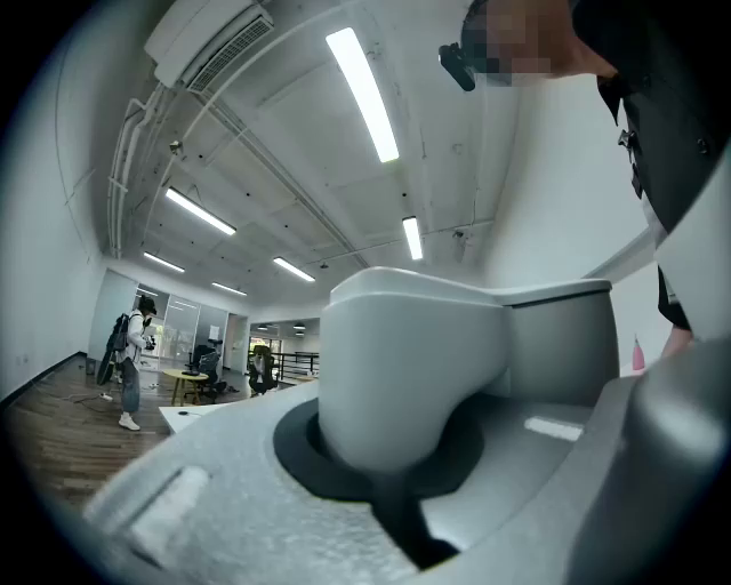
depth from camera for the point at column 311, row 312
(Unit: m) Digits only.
4.816
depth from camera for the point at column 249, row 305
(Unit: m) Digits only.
5.428
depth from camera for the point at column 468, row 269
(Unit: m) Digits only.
3.696
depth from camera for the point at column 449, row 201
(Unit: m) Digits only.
2.283
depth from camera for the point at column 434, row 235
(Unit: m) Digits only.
3.100
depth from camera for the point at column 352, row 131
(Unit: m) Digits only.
1.487
